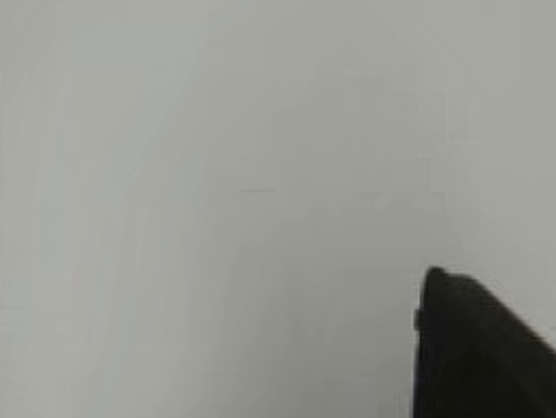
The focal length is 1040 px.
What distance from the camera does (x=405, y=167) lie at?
39.0 cm

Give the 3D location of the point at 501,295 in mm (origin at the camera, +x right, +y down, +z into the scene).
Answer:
(75, 29, 362)

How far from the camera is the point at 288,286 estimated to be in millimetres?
367

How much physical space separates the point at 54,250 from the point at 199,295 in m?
0.056

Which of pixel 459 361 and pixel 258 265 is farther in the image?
pixel 258 265

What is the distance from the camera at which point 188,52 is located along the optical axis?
42.2cm

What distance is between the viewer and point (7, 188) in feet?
1.280

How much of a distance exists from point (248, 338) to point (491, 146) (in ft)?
0.383

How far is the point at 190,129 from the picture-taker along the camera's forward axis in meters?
0.402

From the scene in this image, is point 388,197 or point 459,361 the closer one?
point 459,361

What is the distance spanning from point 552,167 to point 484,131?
2.8 cm

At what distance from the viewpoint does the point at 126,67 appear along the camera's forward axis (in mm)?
419

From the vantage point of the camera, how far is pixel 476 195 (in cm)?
38.3

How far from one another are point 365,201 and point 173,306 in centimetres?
8.0

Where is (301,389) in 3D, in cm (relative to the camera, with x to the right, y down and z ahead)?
(0.7, 5.9, 34.8)

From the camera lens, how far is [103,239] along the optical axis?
37.8 centimetres

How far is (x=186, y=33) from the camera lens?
427 millimetres

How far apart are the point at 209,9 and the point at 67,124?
8.0 cm

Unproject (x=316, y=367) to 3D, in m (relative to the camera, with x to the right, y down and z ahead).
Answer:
(0.012, 0.052, 0.352)

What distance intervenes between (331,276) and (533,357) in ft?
0.879
